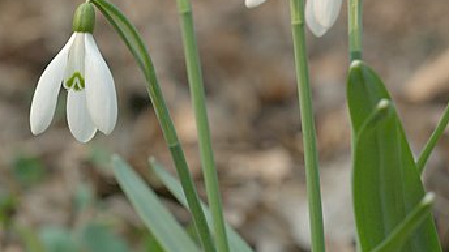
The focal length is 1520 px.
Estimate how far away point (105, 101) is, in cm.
28.5
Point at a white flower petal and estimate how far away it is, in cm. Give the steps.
Position in the image: (48, 90)
Edges: (33, 133), (72, 34)
Span in the image = sqrt((72 - 33)^2 + (133 - 34)^2) = 106 px
Real span ≈ 2.0 cm
Distance = focal length * real span / span in the image = 1520 * 2.0 / 106 = 28.7 cm
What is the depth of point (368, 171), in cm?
28.2
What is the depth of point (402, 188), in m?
0.29
